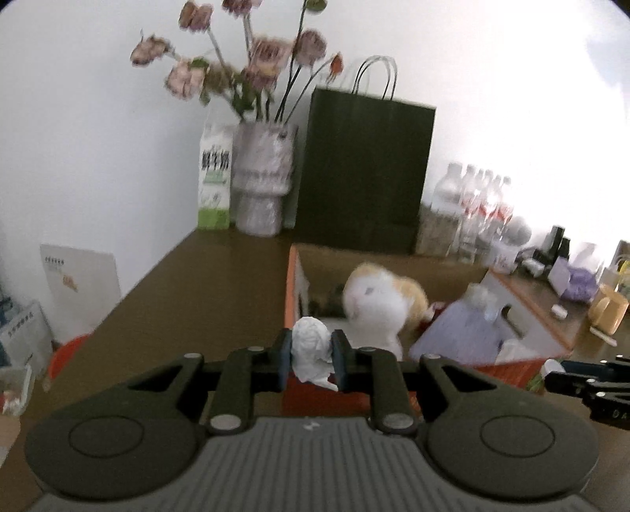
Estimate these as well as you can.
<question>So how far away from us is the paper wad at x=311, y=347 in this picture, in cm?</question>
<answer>13.2</answer>
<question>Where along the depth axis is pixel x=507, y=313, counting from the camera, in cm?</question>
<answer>36.5</answer>
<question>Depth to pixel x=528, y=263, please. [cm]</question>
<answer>63.6</answer>
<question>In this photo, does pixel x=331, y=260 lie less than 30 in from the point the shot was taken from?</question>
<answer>Yep.</answer>
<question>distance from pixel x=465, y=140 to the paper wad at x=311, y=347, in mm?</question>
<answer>720</answer>
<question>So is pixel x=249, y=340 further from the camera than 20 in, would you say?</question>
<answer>Nope.</answer>
